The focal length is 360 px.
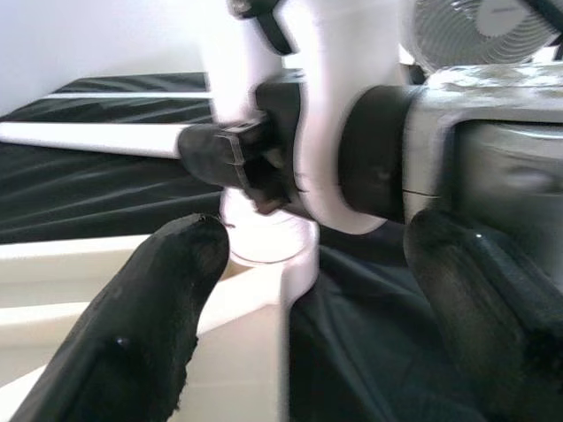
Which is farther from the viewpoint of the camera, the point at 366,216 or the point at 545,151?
the point at 366,216

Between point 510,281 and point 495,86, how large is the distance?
1.99 inches

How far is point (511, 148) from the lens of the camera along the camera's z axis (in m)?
0.076

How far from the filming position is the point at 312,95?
10.4 cm

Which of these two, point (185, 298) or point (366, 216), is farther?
point (366, 216)

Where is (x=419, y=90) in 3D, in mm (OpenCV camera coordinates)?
(37, -33, 97)

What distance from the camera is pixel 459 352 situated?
0.070m

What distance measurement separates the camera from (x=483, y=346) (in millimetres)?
63

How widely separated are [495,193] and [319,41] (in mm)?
60

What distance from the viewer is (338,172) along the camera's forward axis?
11.1 centimetres

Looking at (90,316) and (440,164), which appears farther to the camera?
(440,164)

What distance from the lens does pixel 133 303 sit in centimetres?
6.3

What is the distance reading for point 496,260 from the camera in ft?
0.211

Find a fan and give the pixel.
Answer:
(480, 28)

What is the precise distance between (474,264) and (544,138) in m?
0.030

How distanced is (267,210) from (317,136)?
34mm

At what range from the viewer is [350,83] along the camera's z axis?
0.339 ft

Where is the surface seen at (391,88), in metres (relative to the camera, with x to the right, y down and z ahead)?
(0.032, -0.036, 0.103)
